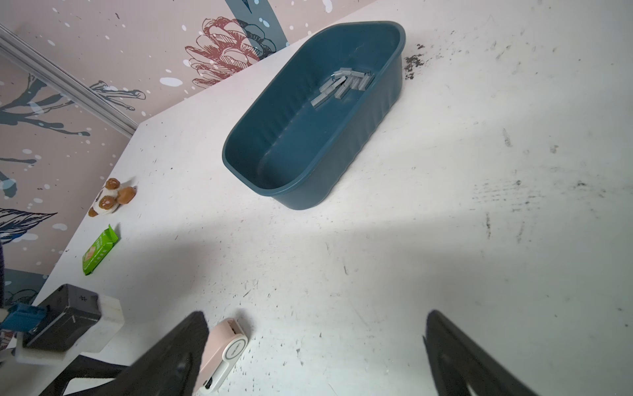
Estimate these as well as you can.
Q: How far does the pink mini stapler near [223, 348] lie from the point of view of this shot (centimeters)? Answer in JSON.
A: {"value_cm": 20.6}
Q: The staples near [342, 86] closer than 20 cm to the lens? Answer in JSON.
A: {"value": false}
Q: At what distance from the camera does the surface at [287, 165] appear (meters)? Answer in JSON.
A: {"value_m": 0.321}
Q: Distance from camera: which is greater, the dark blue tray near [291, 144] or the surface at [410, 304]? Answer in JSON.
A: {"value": "dark blue tray near [291, 144]"}
